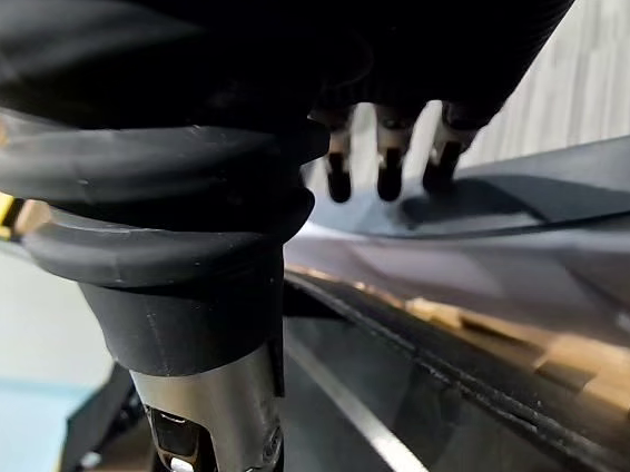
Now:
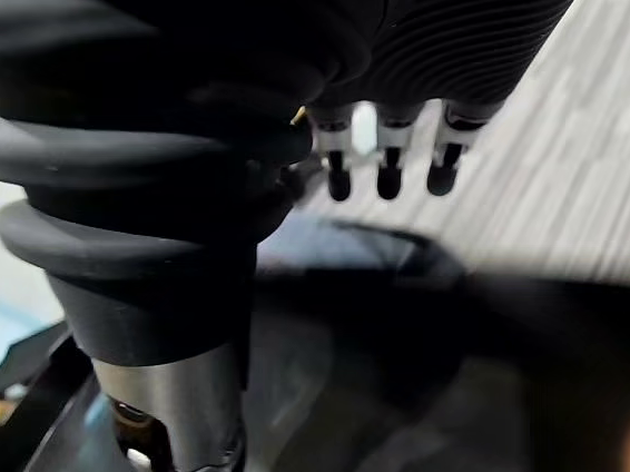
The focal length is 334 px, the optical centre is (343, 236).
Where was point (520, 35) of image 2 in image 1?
on the gripper
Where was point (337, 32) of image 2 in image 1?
on the gripper
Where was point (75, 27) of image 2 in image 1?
on the gripper
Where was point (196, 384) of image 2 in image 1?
on the gripper
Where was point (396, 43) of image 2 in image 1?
on the gripper
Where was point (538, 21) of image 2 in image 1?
on the gripper
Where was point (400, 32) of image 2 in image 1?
on the gripper
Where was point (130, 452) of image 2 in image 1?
on the gripper
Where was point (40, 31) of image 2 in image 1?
on the gripper
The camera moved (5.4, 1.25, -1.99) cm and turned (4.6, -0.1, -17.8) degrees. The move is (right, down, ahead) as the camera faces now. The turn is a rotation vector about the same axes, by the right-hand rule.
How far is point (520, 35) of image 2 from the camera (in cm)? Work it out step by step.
In image 1: it moves with the camera, so can't triangulate
Estimated depth ≈ 6.5 cm
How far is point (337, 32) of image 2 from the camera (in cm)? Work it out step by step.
In image 1: it moves with the camera, so can't triangulate
Estimated depth ≈ 5.5 cm
